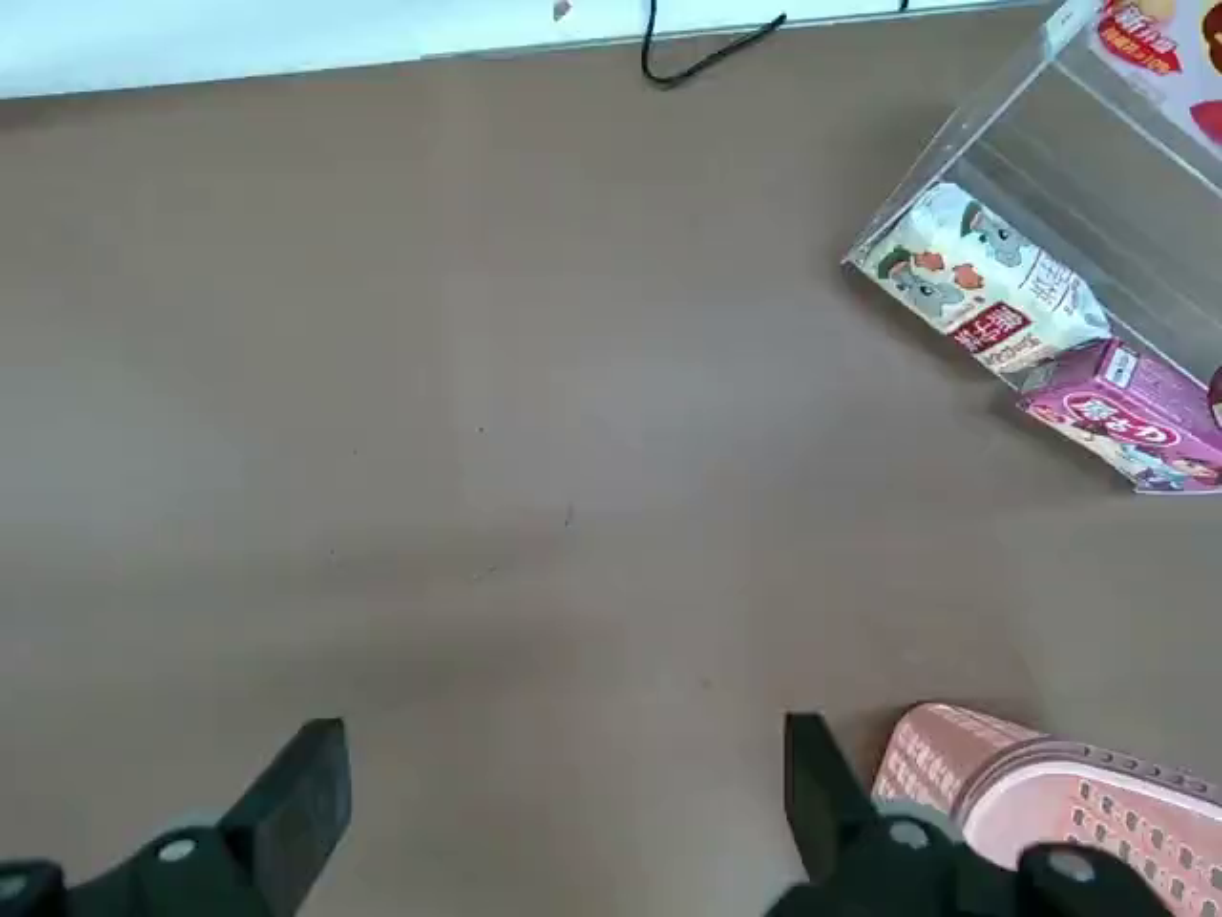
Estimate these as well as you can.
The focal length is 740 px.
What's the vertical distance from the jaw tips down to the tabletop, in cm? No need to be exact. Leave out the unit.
45

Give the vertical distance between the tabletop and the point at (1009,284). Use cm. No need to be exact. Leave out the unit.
12

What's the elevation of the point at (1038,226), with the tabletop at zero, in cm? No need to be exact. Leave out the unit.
11

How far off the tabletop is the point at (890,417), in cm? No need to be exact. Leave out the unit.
0

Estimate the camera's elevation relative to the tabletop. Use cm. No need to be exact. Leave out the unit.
61

